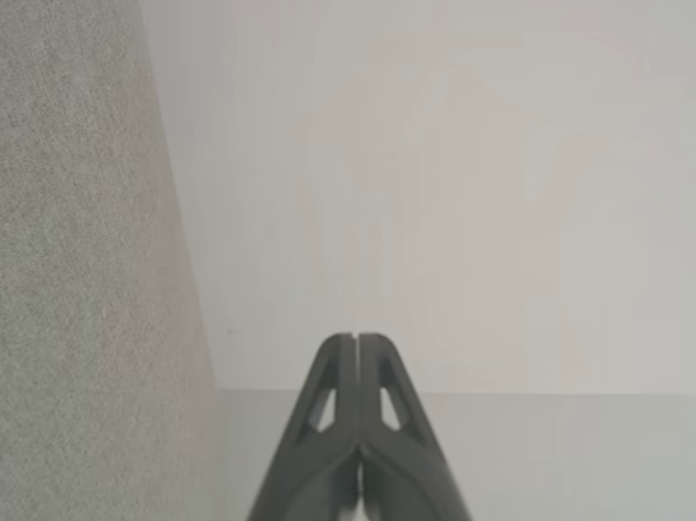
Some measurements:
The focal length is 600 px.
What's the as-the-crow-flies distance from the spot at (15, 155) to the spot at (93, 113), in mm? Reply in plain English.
The straight-line distance between the spot at (15, 155) and the spot at (93, 113) is 72 mm.
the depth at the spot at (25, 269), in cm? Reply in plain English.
The range from the camera to the spot at (25, 269) is 21.8 cm.
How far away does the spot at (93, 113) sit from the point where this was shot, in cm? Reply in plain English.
From the viewpoint of this photo, the spot at (93, 113) is 28.0 cm away.
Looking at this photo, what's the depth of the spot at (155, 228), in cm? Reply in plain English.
The distance from the camera to the spot at (155, 228) is 35.2 cm.
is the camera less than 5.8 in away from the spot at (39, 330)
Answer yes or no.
no
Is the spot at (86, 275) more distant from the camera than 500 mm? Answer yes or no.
no
